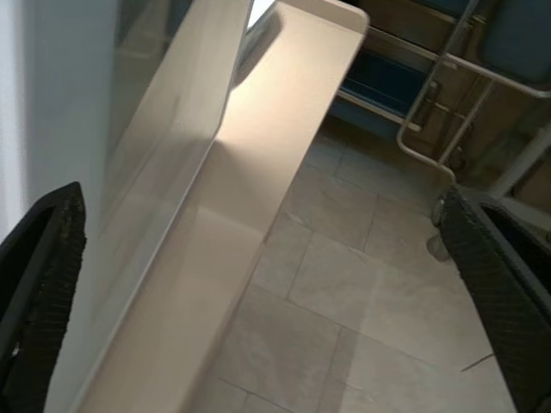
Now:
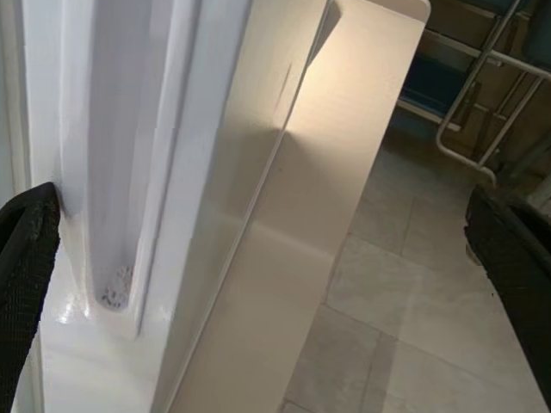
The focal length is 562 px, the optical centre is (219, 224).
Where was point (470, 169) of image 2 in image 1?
[431, 168]
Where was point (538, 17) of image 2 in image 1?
[492, 22]
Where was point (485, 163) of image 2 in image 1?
[444, 161]
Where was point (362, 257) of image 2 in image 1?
[325, 254]
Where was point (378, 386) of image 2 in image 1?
[338, 377]
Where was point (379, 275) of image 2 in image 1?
[342, 271]
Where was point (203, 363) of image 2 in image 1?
[121, 350]
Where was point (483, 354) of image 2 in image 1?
[440, 346]
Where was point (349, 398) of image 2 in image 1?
[310, 389]
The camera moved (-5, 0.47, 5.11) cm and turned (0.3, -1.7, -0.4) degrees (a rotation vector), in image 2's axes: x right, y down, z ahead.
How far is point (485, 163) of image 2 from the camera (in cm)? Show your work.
Same point in image 1: (444, 161)
Lens distortion: small
With the camera's turn undone = (444, 161) rotated by (-0.3, 1.7, 0.4) degrees = (464, 165)
Disparity in x = 464 − 485 = -21 px
Pixels from centre = 464 − 219 = 245 px
Depth = (focal length × move right − pixels from centre × move ahead) ÷ disparity = (562 × (-5) − 245 × 5.11) ÷ (-21) = (-2810 − 1251.95) ÷ (-21) = -4061.95 ÷ (-21) = 193.4 cm
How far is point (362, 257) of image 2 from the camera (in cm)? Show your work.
Same point in image 1: (325, 254)
Lens distortion: small
With the camera's turn undone = (325, 254) rotated by (-0.3, 1.7, 0.4) degrees = (342, 258)
Disparity in x = 342 − 362 = -20 px
Pixels from centre = 342 − 219 = 123 px
Depth = (focal length × move right − pixels from centre × move ahead) ÷ disparity = (562 × (-5) − 123 × 5.11) ÷ (-20) = (-2810 − 628.53) ÷ (-20) = -3438.53 ÷ (-20) = 171.9 cm
